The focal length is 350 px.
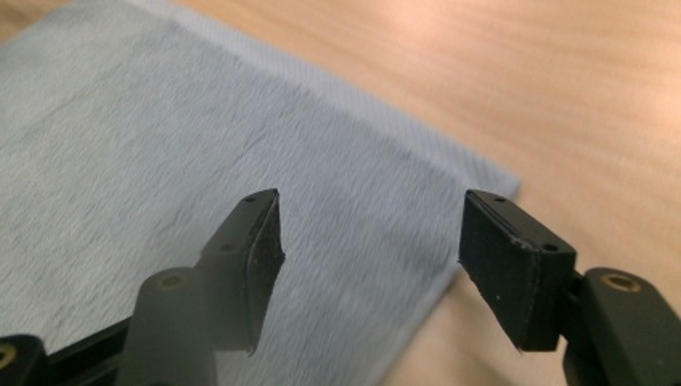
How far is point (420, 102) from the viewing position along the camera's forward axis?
170 mm

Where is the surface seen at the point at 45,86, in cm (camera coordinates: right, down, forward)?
(-20.0, -7.3, 23.6)

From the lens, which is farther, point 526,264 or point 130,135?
point 130,135

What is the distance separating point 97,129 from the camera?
20.5 centimetres

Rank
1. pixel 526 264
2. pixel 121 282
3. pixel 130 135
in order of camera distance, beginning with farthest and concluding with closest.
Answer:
pixel 130 135 → pixel 121 282 → pixel 526 264

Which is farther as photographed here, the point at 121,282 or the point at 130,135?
the point at 130,135

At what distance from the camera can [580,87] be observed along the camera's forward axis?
0.515ft

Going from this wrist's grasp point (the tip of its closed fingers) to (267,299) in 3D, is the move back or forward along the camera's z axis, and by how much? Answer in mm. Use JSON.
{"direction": "back", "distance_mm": 28}

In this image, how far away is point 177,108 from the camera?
0.20 metres

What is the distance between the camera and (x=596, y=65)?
16.1 cm

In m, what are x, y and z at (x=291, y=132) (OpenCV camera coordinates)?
(-0.024, -0.031, 0.175)

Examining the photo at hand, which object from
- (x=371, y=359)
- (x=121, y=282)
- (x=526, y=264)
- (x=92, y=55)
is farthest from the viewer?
(x=92, y=55)

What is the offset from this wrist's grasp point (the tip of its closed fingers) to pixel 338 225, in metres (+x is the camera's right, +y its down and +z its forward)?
(-0.009, 0.005, 0.032)

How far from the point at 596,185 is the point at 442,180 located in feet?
0.19

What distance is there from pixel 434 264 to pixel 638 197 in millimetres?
80

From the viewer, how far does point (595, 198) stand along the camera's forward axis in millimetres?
132

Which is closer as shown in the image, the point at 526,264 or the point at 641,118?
the point at 526,264

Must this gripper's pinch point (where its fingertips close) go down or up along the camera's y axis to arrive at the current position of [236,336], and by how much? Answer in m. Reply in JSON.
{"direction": "down", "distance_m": 0.021}

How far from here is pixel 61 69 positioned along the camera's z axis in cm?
24.1

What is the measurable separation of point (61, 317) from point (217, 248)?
131mm

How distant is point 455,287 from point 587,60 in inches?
5.04

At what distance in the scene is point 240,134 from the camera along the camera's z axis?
18.1cm

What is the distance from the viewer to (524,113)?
156 millimetres

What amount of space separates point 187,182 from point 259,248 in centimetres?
11.1

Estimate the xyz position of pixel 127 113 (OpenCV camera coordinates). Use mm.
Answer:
(-126, -48, 207)

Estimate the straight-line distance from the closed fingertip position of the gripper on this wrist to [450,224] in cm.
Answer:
4.3

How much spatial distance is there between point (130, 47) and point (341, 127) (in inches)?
6.89
